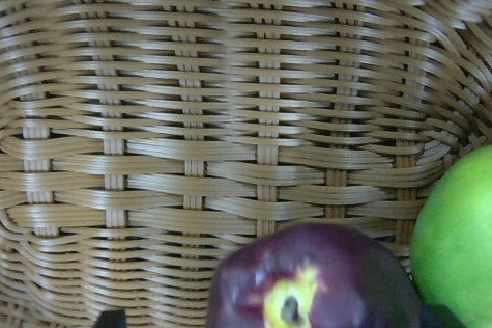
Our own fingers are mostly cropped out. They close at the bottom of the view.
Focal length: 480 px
[request] In the wrist camera image, what side-to-side and up-down translation aligns the tool tip with the green apple seen at x=487, y=248? No need to be exact. Answer in a sentence.
[reply] It needs 7 cm to the right and 3 cm up.
[request] Relative to the hand, does the maroon apple seen at x=314, y=305 fall on the left or right? Tell me briefly.
[reply] Right, judging by the image.
[request] Teleop check: in the wrist view, should I jog up or down to line up with the maroon apple seen at x=314, y=305, and how far? No need to be exact. Answer in a sentence.
[reply] Nudge it 1 cm up.
